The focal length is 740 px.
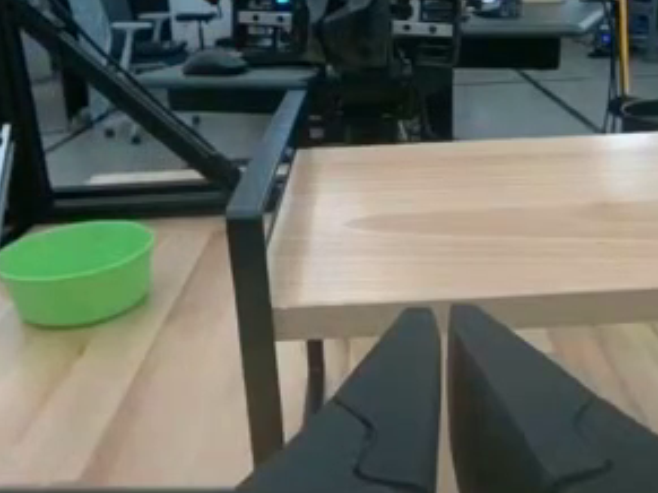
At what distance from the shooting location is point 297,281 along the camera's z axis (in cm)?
24.4

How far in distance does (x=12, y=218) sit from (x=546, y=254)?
2.115ft

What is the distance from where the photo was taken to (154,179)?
2.789 feet

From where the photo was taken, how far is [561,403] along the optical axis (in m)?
0.073

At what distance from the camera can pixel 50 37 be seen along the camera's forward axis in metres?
0.719

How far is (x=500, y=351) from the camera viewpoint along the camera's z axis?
0.284ft

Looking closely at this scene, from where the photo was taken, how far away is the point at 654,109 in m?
0.691

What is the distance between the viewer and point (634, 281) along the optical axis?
0.227 m

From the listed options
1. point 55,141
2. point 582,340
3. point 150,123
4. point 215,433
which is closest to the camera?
point 215,433

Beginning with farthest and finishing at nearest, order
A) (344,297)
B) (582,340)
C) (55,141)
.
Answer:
(55,141) → (582,340) → (344,297)

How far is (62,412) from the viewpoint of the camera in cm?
44.9

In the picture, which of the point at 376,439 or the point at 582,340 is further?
the point at 582,340

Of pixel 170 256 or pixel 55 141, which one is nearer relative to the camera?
pixel 170 256

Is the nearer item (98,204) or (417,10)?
(417,10)

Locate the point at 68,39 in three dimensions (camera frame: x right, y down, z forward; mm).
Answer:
(-253, -203, 723)

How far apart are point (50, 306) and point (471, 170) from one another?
13.12 inches

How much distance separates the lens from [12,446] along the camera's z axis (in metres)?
0.422

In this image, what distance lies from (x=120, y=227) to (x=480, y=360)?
0.571 metres

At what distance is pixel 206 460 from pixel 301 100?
194 mm

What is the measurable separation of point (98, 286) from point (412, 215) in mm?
317

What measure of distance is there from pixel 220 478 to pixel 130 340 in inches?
6.94

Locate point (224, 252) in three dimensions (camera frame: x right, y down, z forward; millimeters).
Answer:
(-92, 4, 670)

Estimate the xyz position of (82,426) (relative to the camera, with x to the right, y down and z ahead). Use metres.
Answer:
(-0.140, 0.103, 0.435)
